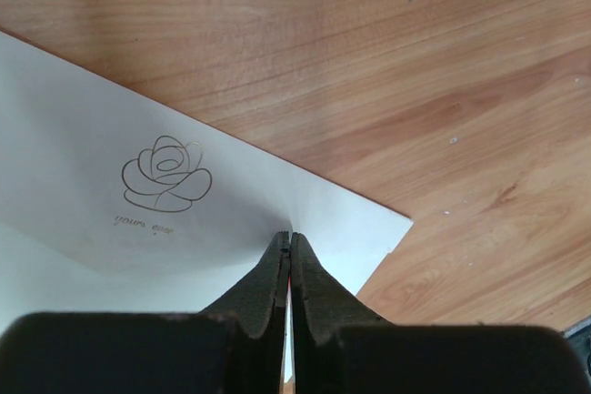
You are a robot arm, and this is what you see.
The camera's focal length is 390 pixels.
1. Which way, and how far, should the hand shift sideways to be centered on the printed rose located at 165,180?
38 mm to the left.
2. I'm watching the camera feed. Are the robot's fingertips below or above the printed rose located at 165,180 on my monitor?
Below.
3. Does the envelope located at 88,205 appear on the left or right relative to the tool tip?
Left.
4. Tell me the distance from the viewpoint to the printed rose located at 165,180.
122 mm.
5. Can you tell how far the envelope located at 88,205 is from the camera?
116 mm.
